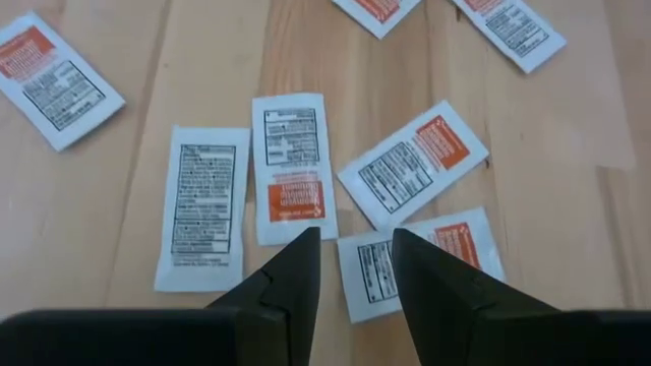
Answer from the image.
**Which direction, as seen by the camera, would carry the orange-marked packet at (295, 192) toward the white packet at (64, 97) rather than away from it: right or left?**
left

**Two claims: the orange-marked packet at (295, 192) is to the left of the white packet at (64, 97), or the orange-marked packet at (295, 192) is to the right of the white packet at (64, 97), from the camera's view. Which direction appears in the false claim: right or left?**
left

